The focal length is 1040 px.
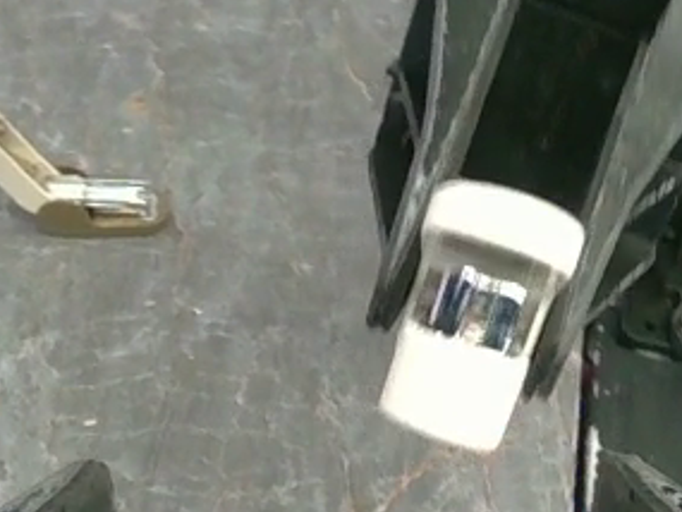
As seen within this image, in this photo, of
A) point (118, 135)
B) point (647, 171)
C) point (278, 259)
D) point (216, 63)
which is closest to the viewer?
point (647, 171)

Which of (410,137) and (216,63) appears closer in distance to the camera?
(410,137)

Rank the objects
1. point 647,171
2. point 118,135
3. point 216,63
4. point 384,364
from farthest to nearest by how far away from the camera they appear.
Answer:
point 216,63, point 118,135, point 384,364, point 647,171

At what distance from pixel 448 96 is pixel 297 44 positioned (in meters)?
0.455

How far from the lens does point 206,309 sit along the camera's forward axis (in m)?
0.516

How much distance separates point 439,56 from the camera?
0.707 feet

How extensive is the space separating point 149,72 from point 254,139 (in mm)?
81

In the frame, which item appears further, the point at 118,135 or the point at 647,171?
the point at 118,135

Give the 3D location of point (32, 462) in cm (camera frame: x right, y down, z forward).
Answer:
(-13.6, 9.2, 45.3)

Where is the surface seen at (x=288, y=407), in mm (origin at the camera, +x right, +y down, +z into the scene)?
(-25, 72, 484)

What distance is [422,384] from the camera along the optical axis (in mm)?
168

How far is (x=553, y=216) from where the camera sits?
169mm

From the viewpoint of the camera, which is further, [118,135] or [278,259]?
[118,135]

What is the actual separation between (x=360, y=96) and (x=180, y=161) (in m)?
0.119

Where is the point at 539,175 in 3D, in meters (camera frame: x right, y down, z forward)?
(0.049, -0.020, 0.259)

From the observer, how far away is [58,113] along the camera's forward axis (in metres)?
0.594

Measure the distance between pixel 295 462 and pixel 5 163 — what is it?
197 mm

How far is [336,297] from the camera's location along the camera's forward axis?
1.734 ft

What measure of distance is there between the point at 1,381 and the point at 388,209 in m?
0.294

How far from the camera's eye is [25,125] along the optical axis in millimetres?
586

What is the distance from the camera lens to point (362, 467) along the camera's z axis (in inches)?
18.39

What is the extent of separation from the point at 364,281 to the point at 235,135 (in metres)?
0.123

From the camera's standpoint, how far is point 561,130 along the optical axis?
25.4 centimetres
